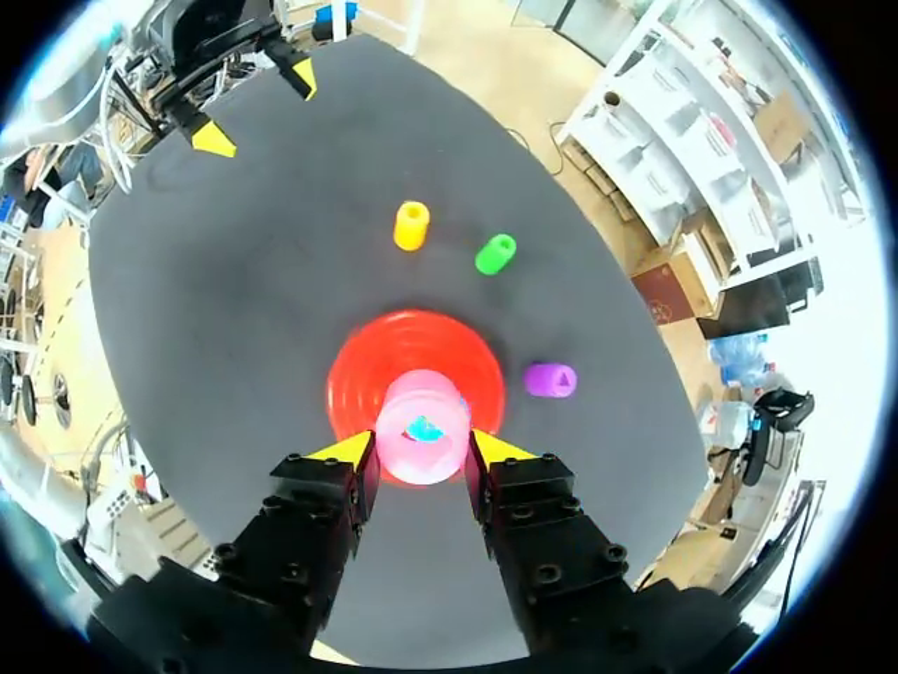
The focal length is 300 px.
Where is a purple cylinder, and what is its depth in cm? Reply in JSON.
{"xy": [550, 379], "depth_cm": 26.6}
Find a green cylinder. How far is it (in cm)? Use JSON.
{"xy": [494, 256], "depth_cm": 28.2}
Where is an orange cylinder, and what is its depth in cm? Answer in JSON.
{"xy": [411, 223], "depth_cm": 26.1}
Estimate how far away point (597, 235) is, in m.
0.34
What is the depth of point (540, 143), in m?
1.29
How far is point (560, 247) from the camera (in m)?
0.33
